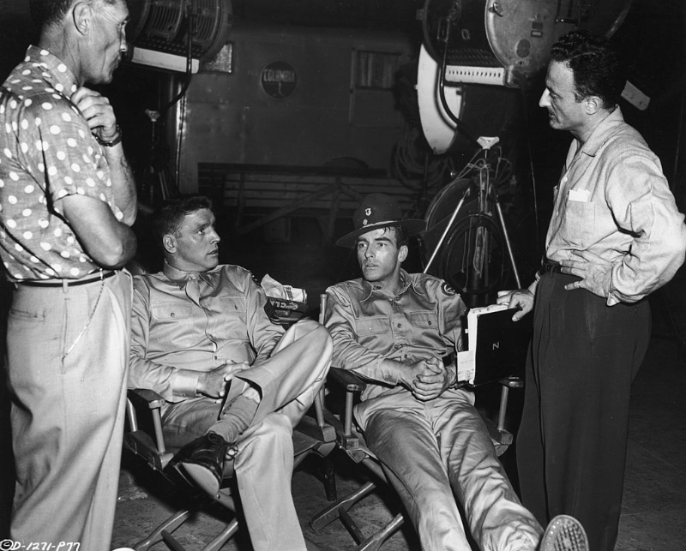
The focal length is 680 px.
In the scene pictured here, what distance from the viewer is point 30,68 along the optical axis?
2012 millimetres

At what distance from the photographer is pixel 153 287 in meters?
3.05

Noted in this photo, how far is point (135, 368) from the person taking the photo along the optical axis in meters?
2.80

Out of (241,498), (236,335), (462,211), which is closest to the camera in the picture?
(241,498)

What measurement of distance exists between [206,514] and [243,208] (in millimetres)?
6455

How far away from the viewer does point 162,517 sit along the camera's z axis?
3234 millimetres

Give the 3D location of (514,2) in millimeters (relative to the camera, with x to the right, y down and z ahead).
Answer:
(1376, -2182, 5480)

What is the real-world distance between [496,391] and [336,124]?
758 cm

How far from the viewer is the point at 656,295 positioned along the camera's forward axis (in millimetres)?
6234

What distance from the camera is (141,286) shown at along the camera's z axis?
3.03 meters

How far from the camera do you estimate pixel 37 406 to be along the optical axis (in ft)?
6.75

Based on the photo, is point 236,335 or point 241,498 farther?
point 236,335

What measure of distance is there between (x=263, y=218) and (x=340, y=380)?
5.78 meters

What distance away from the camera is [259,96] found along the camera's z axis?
10984 millimetres

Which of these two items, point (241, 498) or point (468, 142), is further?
point (468, 142)

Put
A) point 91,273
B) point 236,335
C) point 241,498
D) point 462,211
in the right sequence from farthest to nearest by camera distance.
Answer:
1. point 462,211
2. point 236,335
3. point 241,498
4. point 91,273

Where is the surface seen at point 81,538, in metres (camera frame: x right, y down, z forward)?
(-0.84, 0.84, 2.19)

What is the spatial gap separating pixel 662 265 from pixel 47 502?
2130mm

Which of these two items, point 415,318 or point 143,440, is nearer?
point 143,440

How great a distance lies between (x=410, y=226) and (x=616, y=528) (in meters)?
1.62

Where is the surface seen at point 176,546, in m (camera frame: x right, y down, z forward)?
(-0.69, 1.12, 2.84)

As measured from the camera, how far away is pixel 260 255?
9211mm

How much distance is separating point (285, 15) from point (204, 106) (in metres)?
1.97
